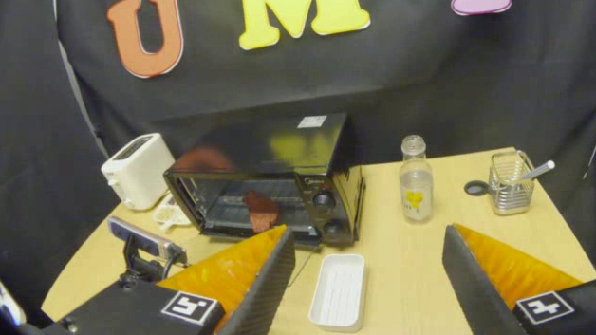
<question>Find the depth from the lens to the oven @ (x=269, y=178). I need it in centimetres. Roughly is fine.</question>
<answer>It's roughly 49 centimetres from the lens.</answer>
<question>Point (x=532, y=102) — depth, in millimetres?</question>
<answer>Estimated at 630 millimetres.</answer>
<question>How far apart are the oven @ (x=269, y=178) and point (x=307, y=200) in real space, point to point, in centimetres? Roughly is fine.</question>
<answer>That's roughly 7 centimetres.</answer>
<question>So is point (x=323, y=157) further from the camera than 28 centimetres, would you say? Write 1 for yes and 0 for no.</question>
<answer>1</answer>
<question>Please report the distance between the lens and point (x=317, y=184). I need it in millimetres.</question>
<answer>467 millimetres, roughly.</answer>
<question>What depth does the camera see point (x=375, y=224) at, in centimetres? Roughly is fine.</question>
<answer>59 centimetres from the camera.</answer>
